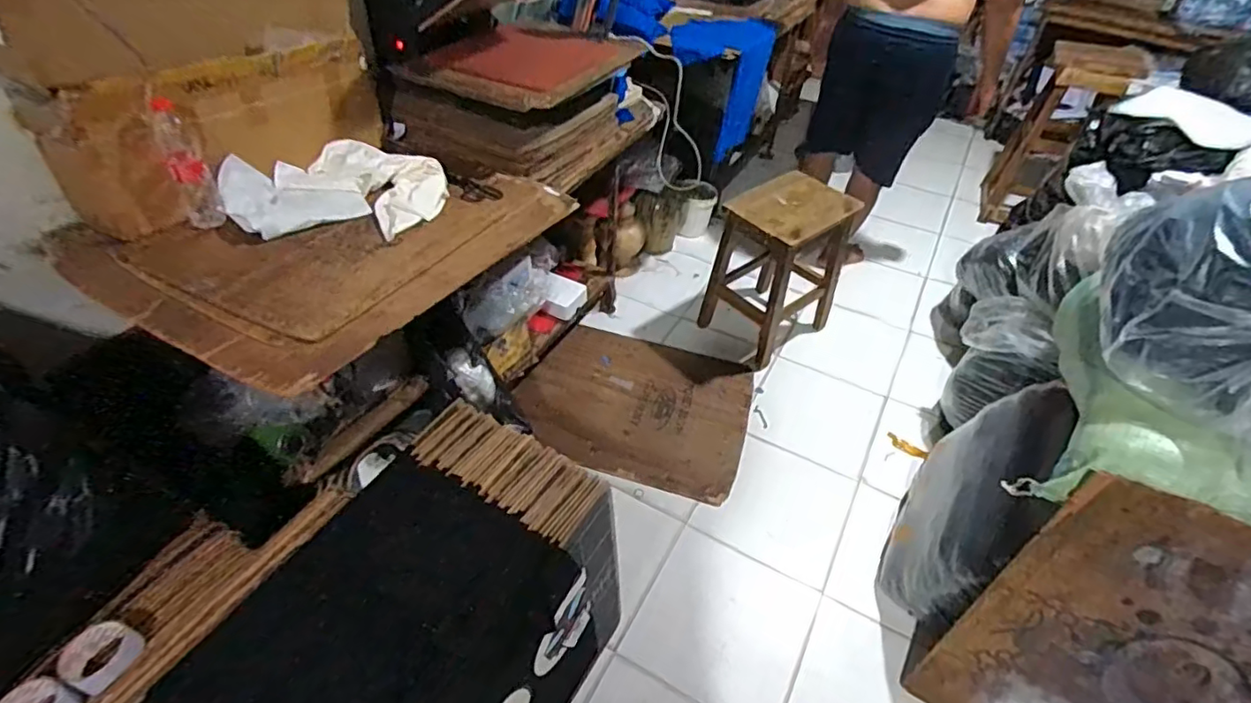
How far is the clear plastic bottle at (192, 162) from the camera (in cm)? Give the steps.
Endpoints: (158, 96), (213, 227)
Actual size: about 25.9 cm
Size in pixels = sqrt((213 - 158)^2 + (227 - 96)^2) = 142 px
Focal length: about 590 px
Distance from the camera = focal length * actual size / size in pixels = 590 * 25.9 / 142 = 107.6 cm
